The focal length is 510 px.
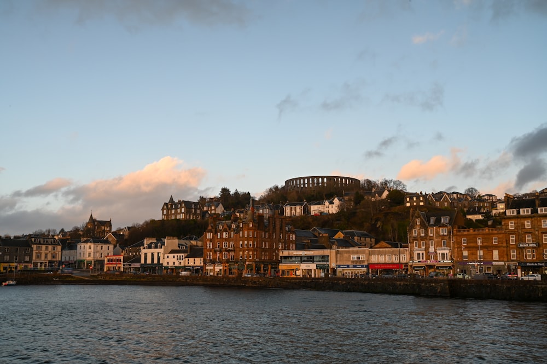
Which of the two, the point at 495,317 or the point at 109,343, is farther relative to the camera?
the point at 495,317

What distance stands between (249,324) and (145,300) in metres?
27.2

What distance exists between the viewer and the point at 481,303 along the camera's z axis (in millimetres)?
59719

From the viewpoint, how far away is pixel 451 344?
34781 mm

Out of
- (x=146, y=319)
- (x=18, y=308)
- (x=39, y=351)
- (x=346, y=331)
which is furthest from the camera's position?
(x=18, y=308)

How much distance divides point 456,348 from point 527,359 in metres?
4.47

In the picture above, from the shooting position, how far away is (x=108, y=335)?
1542 inches

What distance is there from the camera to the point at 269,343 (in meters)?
35.9

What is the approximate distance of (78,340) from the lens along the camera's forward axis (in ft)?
122

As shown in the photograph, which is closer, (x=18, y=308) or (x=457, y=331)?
(x=457, y=331)

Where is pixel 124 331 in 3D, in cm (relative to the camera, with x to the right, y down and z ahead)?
(-1193, 1204, 4106)

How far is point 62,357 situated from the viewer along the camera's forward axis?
3180 cm

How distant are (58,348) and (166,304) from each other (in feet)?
94.1

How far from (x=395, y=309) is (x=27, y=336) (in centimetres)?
3499

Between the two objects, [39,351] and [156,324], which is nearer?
[39,351]

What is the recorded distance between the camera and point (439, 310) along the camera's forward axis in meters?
52.7

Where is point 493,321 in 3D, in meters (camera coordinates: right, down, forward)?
(19.11, 12.09, 44.50)

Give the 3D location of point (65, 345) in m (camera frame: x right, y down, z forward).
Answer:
(-14.50, 11.39, 35.72)

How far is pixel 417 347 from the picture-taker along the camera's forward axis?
34.0m

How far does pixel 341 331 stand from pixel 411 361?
10.3 meters

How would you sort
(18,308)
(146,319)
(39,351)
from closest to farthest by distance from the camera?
(39,351), (146,319), (18,308)

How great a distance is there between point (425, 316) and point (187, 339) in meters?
23.1

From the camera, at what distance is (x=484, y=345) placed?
113ft
